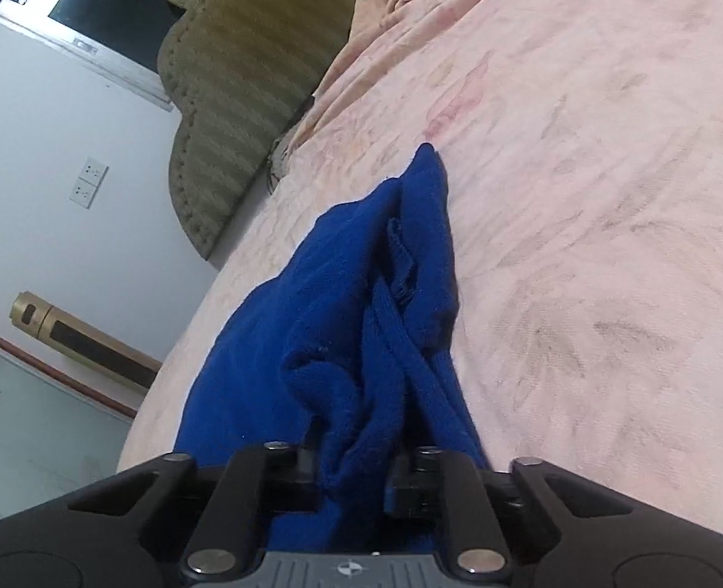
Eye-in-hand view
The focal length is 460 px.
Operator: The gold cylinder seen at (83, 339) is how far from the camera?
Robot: 1.30 metres
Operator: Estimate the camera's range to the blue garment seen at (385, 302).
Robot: 0.19 metres
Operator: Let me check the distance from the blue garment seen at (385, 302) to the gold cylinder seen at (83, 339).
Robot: 1.44 metres
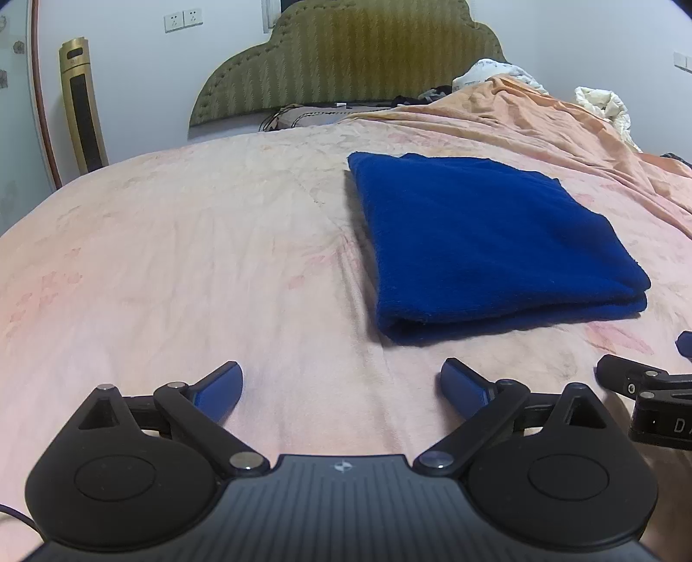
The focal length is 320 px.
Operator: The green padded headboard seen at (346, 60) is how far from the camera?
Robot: 1.23 metres
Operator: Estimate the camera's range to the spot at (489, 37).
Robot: 1.36 metres
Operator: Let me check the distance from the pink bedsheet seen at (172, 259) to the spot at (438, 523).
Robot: 0.26 metres
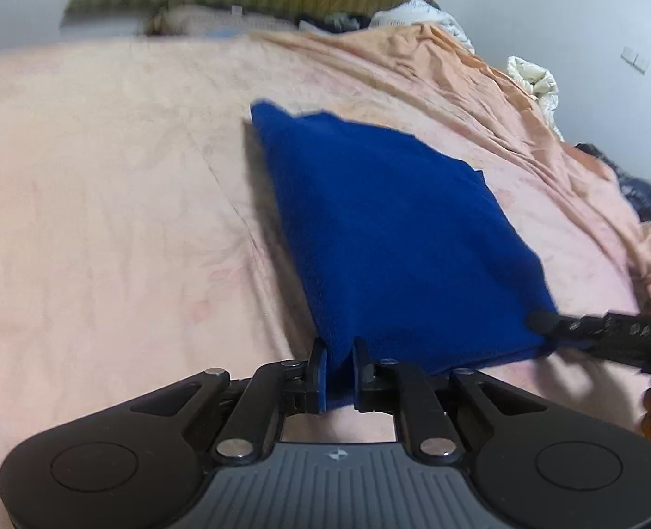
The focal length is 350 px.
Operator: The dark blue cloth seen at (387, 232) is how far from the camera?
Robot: 0.21 metres
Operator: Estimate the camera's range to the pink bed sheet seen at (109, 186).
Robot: 0.21 metres
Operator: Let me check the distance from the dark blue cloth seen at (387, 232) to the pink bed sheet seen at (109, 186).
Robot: 0.20 metres
